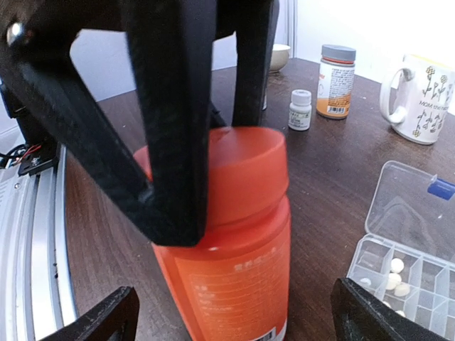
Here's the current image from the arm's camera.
Prompt: Of the cap at <343, 53> or the orange bottle at <228, 282>, which would a left-moving sweep hit last? Answer in JSON.
Response: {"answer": "the orange bottle"}

Prompt: Seen from the camera, which direction should I sweep my arm to get from the cap at <343, 53> over to the orange bottle at <228, 282>: left or right? Answer in JSON.
Response: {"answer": "left"}

Prompt: Does a band rising from the image's bottom edge touch the cap at <343, 53> before it touches the orange bottle at <228, 282>? Answer in JSON.
Response: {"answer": "no"}

Prompt: Treating the image as a 2D array with row 0 at the bottom, is the orange bottle at <228, 282> in a lower-numbered row than the cap at <343, 53>? Answer in JSON.
Response: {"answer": "yes"}

